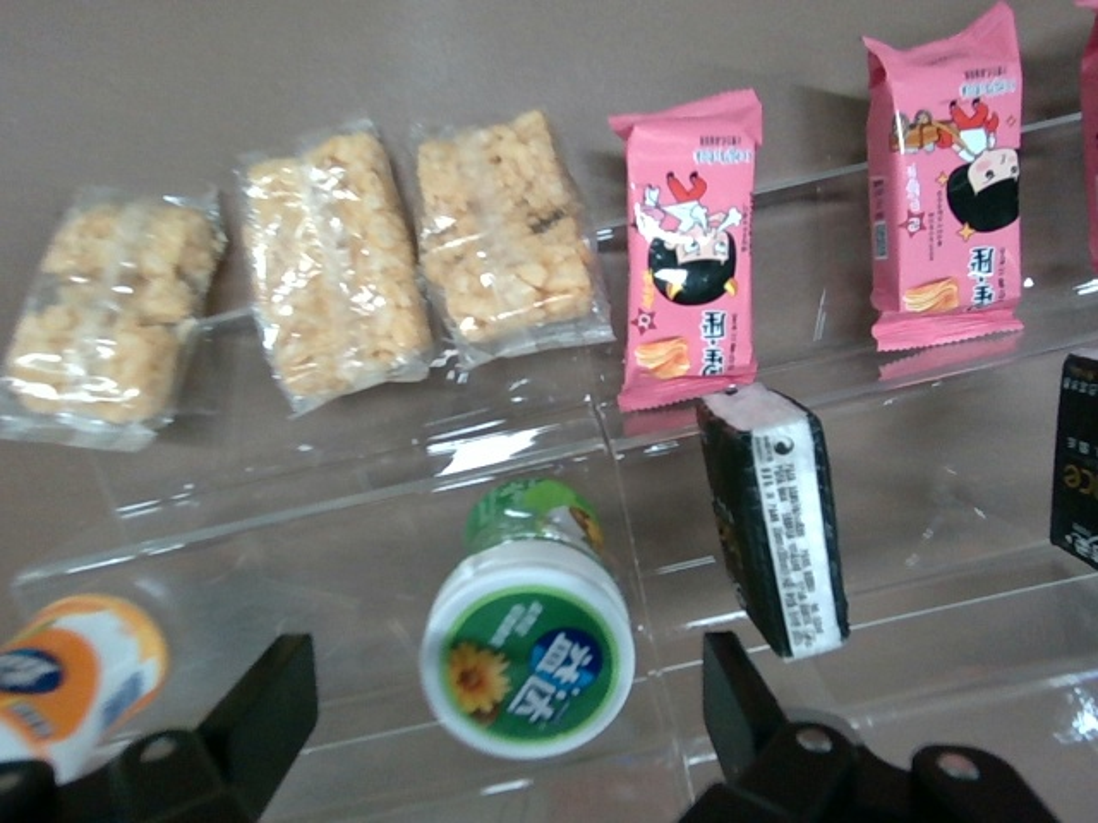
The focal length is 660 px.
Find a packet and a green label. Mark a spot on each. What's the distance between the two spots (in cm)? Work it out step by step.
Packet: at (944, 129), depth ≈ 24.5 cm
Green label: at (527, 659), depth ≈ 16.6 cm
Difference in the image plane ≈ 22.7 cm
Depth difference = 24.5 − 16.6 = 7.9 cm
Straight-line distance = √(difference in the image plane² + depth difference²) = √(22.7² + 7.9²) = 24.0 cm
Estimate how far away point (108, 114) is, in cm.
30.1
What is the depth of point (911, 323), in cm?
26.6
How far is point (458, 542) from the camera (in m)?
0.339
